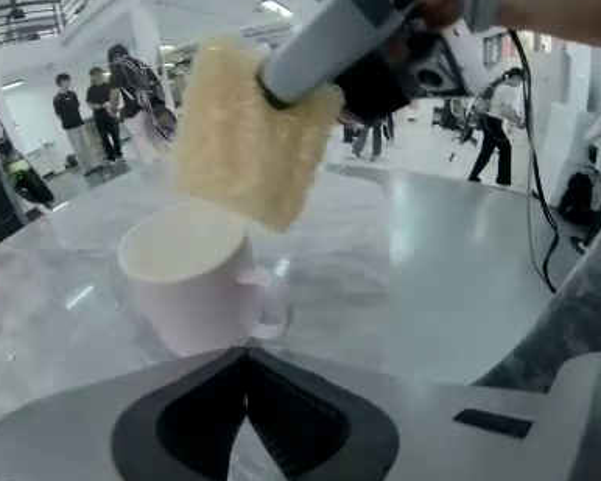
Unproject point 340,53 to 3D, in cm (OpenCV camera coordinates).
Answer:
(2.6, -9.7, 10.7)

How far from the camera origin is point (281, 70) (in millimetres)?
106

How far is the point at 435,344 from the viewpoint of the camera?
6.85 inches

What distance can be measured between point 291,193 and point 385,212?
0.776ft

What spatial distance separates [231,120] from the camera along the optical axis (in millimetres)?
111

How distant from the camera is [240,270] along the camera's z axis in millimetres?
128

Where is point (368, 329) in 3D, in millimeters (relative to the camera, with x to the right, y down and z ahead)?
(55, 70, 185)

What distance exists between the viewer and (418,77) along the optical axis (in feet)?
0.496

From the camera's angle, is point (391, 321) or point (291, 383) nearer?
point (291, 383)

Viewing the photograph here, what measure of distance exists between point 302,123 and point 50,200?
61.73 inches

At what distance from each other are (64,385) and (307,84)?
0.270 metres

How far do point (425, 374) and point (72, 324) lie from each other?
1.000ft

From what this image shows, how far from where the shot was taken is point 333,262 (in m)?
0.248

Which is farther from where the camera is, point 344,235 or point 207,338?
point 344,235

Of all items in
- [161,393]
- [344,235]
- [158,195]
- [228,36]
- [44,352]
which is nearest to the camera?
[161,393]

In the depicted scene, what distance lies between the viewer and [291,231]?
292 mm

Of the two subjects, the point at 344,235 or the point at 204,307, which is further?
the point at 344,235

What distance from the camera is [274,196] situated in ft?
0.419

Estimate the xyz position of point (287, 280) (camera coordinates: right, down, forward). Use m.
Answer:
(-0.012, 0.039, 0.224)

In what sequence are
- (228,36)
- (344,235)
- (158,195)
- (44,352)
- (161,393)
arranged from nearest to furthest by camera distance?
(161,393), (228,36), (44,352), (344,235), (158,195)

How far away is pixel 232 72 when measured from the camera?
0.343 ft

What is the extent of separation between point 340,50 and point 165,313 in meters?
0.173

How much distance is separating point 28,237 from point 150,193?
0.875 feet
